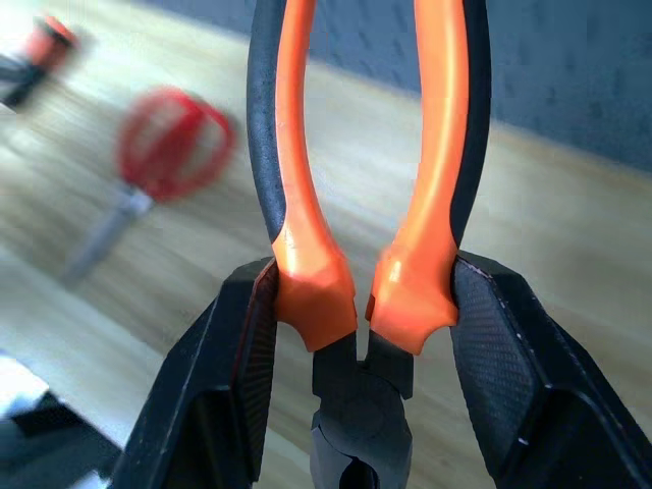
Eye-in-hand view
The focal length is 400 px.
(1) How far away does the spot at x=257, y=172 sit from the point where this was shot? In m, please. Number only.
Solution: 0.09
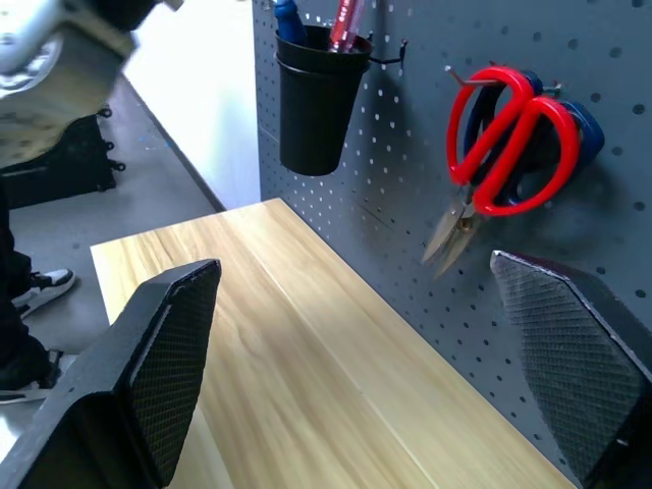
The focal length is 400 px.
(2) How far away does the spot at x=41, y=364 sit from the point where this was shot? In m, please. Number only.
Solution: 1.02
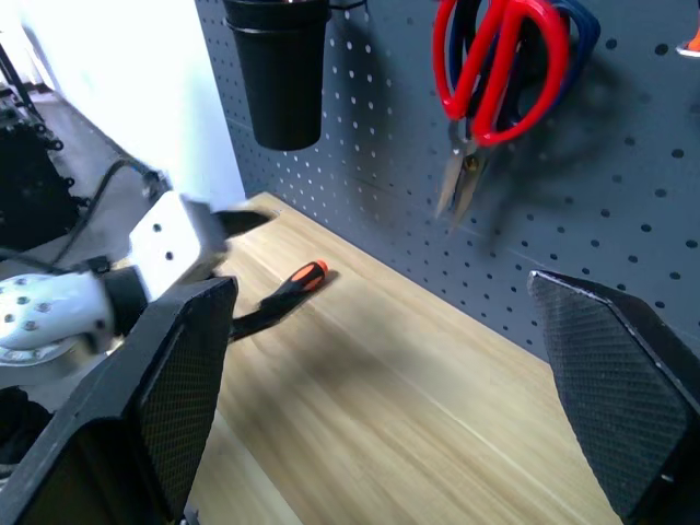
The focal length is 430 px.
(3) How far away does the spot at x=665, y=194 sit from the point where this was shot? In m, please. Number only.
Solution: 0.26
